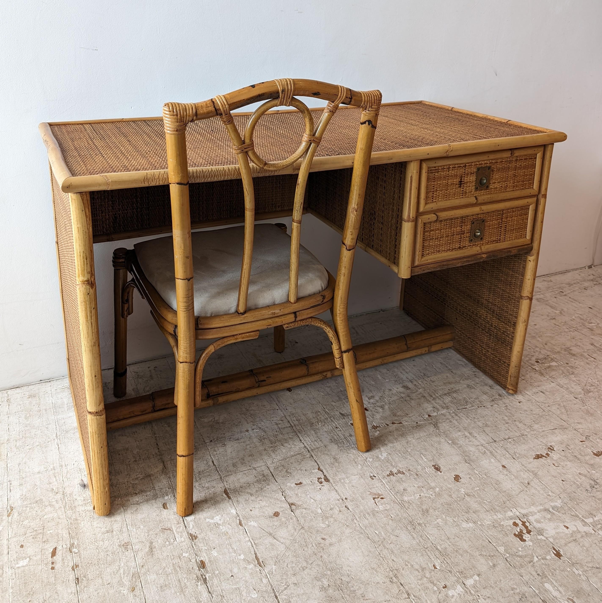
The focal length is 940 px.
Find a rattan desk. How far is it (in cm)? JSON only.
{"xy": [408, 224], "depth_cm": 215.7}
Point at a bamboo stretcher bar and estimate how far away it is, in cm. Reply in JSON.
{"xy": [276, 377], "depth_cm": 246.1}
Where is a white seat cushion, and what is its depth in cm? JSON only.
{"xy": [227, 269], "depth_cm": 213.1}
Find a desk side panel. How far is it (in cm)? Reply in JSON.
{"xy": [72, 313], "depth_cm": 212.4}
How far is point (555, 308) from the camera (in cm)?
303.3
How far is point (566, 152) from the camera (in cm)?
309.5
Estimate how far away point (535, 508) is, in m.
2.119
